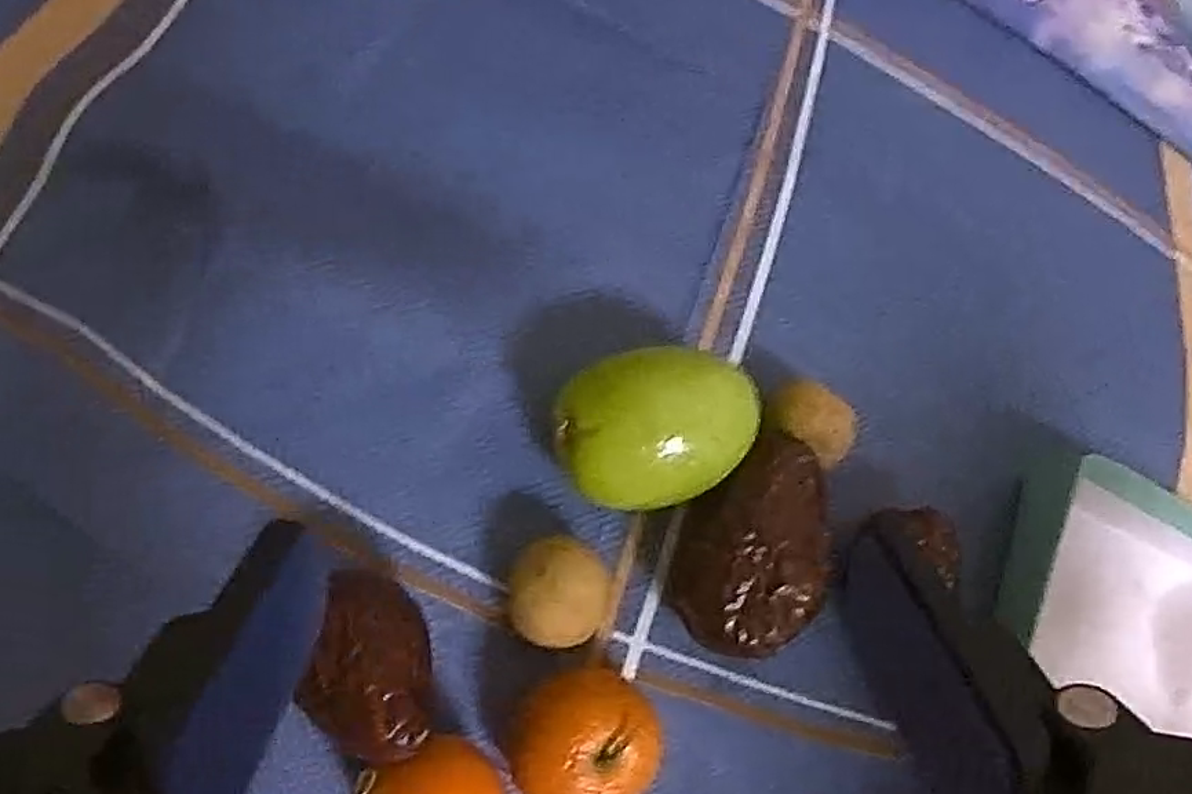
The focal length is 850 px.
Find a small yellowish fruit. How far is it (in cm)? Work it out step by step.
Location: (560, 592)
Edge pixels: (506, 592), (618, 592)
Size in pixels = 618 - 506 = 112 px
Real size ≈ 2.6 cm
Distance from the camera = focal length * real size / size in pixels = 850 * 2.6 / 112 = 19.7 cm
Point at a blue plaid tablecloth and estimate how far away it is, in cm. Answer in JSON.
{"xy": [236, 106], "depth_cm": 22.8}
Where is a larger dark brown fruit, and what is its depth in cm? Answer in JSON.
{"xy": [755, 561], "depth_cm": 18.9}
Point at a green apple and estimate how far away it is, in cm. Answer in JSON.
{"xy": [659, 426], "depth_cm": 19.3}
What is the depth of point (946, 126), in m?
0.297
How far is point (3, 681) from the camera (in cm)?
15.6
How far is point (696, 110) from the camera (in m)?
0.267
